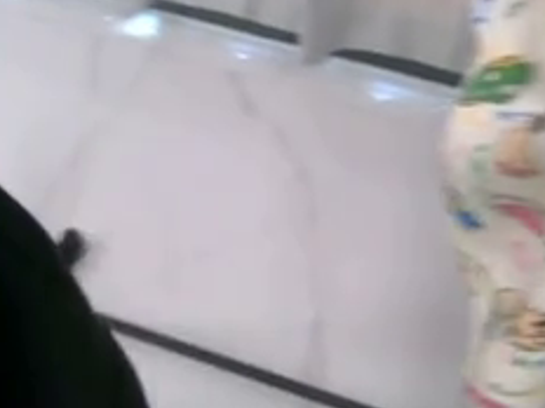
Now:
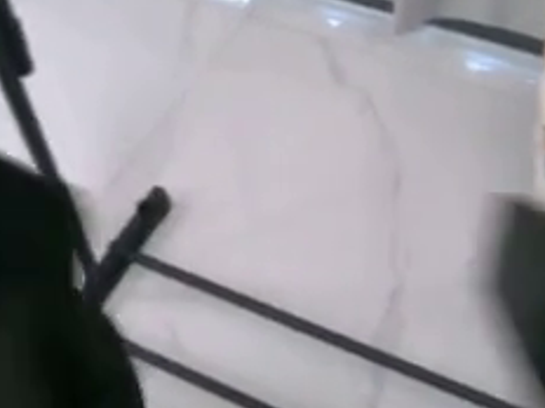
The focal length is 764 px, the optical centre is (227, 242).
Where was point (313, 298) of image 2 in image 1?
[236, 335]
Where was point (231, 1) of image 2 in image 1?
[137, 36]
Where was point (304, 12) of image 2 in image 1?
[211, 46]
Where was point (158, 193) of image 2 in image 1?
[71, 235]
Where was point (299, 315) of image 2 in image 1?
[222, 353]
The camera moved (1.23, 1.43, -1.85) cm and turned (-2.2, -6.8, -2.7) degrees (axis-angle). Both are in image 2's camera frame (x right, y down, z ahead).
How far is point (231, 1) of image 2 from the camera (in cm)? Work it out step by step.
Same point in image 1: (137, 36)
Lens distortion: small
With the camera's turn undone = (137, 36) rotated by (2.2, 6.8, 2.7) degrees = (238, 4)
Disparity in x = 238 - 231 = 7 px, too small to triangulate
Depth by eye ≈ 158.3 cm
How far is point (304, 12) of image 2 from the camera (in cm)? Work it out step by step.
Same point in image 1: (211, 46)
Lens distortion: small
With the camera's turn undone = (211, 46) rotated by (2.2, 6.8, 2.7) degrees = (312, 15)
Disparity in x = 312 - 304 = 8 px, too small to triangulate
Depth by eye ≈ 154.6 cm
